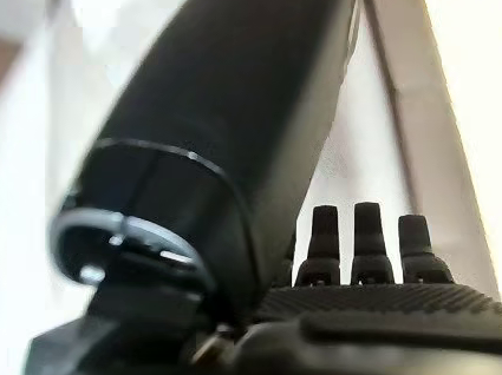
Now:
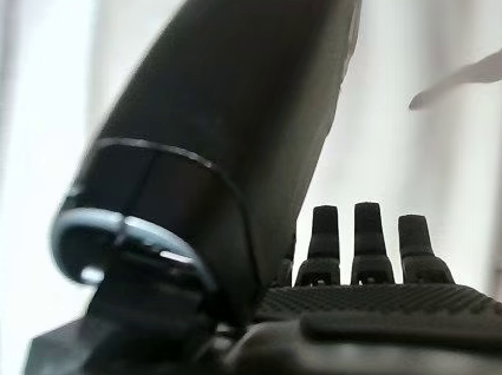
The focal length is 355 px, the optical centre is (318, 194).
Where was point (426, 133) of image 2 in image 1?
[328, 160]
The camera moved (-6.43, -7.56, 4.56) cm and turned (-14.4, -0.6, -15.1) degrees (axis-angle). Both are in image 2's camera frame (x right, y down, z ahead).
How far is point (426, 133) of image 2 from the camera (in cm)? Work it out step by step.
Match in image 1: (328, 160)
Lens distortion: small
With the camera's turn undone = (328, 160) rotated by (14.4, 0.6, 15.1) degrees = (354, 71)
Shift in x = 354 - 426 = -72 px
Pixels from centre = 354 - 318 = 36 px
Depth = (focal length * move right - pixels from centre * move ahead) / shift = (355 * (-6.43) - 36 * 4.56) / (-72) = (-2282.65 - 164.16) / (-72) = -2446.81 / (-72) = 34.0 cm
